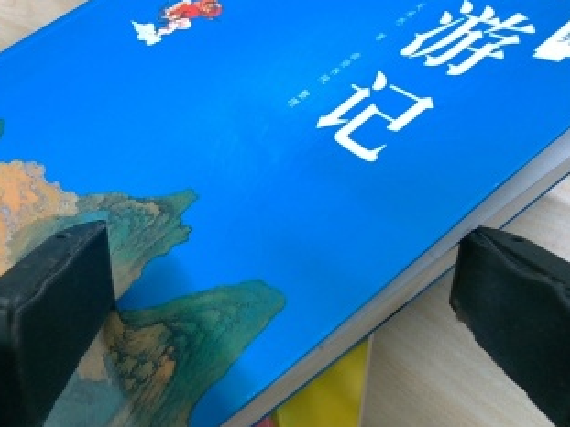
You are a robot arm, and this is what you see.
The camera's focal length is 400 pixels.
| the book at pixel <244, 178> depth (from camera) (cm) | 10.9 |
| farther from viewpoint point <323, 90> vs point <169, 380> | point <323, 90> |
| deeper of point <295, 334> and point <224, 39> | point <224, 39> |
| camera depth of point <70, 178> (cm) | 12.7 |
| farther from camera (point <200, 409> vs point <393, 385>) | point <393, 385> |
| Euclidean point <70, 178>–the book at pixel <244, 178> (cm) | 6.4 |
